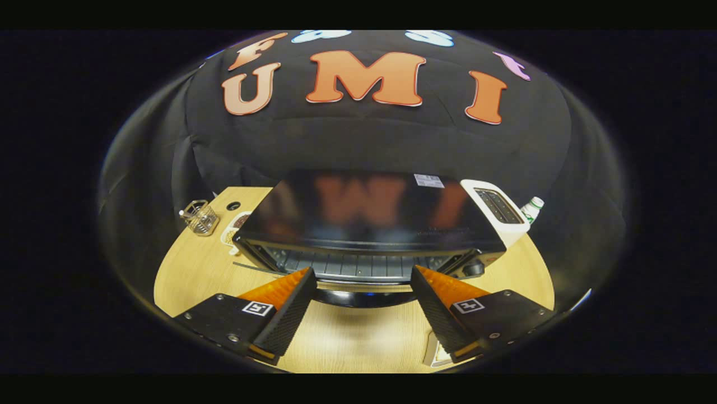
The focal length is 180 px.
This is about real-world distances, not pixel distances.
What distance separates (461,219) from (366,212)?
14.6 cm

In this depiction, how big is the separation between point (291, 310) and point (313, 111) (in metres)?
0.58

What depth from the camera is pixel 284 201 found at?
0.889 ft

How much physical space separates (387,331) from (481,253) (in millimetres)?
223

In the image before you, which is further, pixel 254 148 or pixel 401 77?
pixel 254 148

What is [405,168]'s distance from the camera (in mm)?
609

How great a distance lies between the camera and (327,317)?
0.905ft

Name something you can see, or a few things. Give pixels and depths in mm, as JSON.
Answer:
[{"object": "toaster oven", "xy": [369, 224], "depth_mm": 236}]

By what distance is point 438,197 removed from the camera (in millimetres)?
299

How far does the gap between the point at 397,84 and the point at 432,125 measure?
0.18m

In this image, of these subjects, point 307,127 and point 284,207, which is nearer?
point 284,207

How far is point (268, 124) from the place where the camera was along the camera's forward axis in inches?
20.02

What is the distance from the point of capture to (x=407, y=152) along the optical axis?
562mm

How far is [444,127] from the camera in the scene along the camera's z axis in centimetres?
48.0

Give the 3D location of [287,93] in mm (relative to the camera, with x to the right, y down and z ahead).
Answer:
(-239, -413, 427)

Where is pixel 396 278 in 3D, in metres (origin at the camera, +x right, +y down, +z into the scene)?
(0.064, 0.150, 0.325)

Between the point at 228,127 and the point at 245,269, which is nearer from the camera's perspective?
the point at 245,269

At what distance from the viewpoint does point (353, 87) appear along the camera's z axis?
0.41 meters
